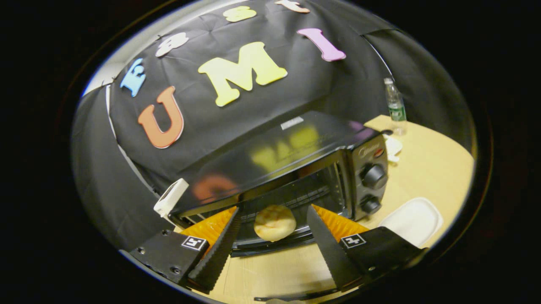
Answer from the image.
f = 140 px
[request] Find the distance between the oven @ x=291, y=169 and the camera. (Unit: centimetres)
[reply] About 14.0 centimetres from the camera.
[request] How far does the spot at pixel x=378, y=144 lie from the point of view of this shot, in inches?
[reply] Maybe 4.8 inches.
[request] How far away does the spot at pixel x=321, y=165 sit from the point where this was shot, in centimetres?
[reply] It's about 13.6 centimetres away.
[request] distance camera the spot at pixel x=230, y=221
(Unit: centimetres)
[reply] Roughly 11.1 centimetres from the viewpoint.
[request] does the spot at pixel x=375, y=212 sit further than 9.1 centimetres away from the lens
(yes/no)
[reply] yes
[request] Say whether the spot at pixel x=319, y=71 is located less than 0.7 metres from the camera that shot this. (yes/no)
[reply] yes
